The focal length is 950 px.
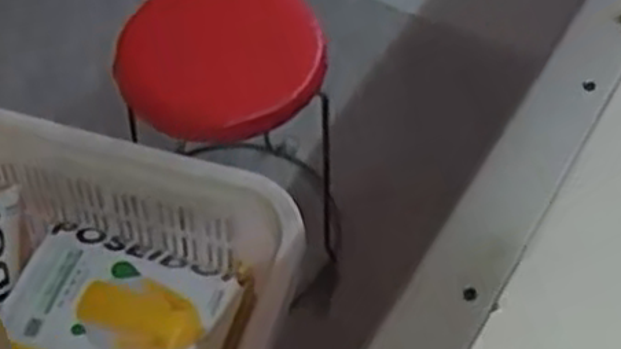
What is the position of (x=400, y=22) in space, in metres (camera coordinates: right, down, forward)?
(0.161, -0.275, 1.745)

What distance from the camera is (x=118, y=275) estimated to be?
117.5cm

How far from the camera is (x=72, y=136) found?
113.0 cm

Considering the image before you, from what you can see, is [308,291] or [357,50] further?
[357,50]

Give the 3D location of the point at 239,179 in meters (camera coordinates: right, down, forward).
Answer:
(-0.083, 0.006, 1.105)

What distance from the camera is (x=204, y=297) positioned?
3.854 ft

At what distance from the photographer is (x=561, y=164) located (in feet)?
2.04

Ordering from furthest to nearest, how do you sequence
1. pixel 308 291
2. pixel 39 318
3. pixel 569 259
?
pixel 308 291, pixel 39 318, pixel 569 259

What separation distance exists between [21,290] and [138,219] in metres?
0.17

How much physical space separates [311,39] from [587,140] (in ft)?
1.99

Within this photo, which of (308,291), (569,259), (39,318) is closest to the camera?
(569,259)

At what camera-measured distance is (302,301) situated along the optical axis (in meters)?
1.47

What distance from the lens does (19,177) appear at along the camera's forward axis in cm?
119.9

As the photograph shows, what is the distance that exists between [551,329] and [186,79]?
729 mm

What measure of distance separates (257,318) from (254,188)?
151 millimetres

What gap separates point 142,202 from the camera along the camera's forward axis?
1198mm

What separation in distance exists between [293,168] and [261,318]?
510 millimetres

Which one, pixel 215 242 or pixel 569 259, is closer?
pixel 569 259

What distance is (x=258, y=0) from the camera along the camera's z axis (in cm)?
120.7

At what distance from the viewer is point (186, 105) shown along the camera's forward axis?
3.921ft

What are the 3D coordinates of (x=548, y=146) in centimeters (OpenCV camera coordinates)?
(15.0, -1.8, 62.6)

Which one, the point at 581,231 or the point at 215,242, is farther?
the point at 215,242

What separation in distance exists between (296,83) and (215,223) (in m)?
0.20
